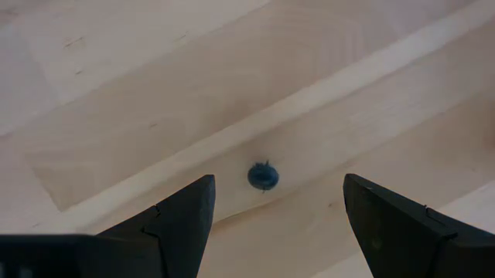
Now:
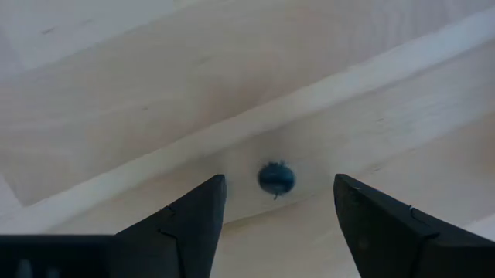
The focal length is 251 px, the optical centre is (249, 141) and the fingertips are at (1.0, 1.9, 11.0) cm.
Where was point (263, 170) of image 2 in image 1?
[251, 170]
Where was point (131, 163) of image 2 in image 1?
[144, 171]
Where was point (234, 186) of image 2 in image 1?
[225, 185]
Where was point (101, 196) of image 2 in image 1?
[121, 200]
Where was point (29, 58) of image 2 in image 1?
[64, 93]
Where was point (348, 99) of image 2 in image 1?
[320, 106]
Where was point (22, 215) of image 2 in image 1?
[59, 218]
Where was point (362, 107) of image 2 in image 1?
[332, 112]
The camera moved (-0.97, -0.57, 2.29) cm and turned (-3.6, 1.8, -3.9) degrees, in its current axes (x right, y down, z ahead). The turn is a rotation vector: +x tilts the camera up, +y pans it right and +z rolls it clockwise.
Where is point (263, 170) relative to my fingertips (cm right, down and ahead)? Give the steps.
Same point in image 1: (251, 170)
Lens distortion: small
Corrected for the turn = (251, 170) rotated by (3.6, -1.8, 3.9) degrees = (242, 154)
Disparity in x = 242 − 263 = -21 px
Pixels from centre = 242 − 249 = -7 px
Depth = (focal length × move right − pixels from centre × move ahead) / disparity = (251 × (-0.97) − (-7) × 2.29) / (-21) = (-243.47 − (-16.03)) / (-21) = -227.44 / (-21) = 10.8 cm
Right of the camera = (x − centre x) × depth / focal length = (263 − 249) × 10.8 / 251 = 0.6 cm
Down from the camera = (y − centre y) × depth / focal length = (170 − 141) × 10.8 / 251 = 1.2 cm
Offset = (right, down, depth) − fingertips = (0.6, 1.2, 10.8) − (1.0, 1.9, 11.0) = (-0.4, -0.7, -0.2) cm
Between the fingers? yes
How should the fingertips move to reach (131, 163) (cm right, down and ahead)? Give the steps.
Same point in image 1: (144, 171)
Lens distortion: small
Corrected for the turn = (144, 171) rotated by (3.6, -1.8, 3.9) degrees = (134, 148)
Disparity in y = 148 − 163 = -15 px
Pixels from centre = 148 − 141 = 7 px
Depth = (focal length × move down − pixels from centre × move ahead) / disparity = (251 × (-0.57) − 7 × 2.29) / (-15) = (-143.07 − 16.03) / (-15) = -159.1 / (-15) = 10.6 cm
Right of the camera = (x − centre x) × depth / focal length = (131 − 249) × 10.6 / 251 = -5.0 cm
Down from the camera = (y − centre y) × depth / focal length = (163 − 141) × 10.6 / 251 = 0.9 cm
Offset = (right, down, depth) − fingertips = (-5.0, 0.9, 10.6) − (1.0, 1.9, 11.0) = (-6.0, -1.0, -0.4) cm
Between the fingers? no
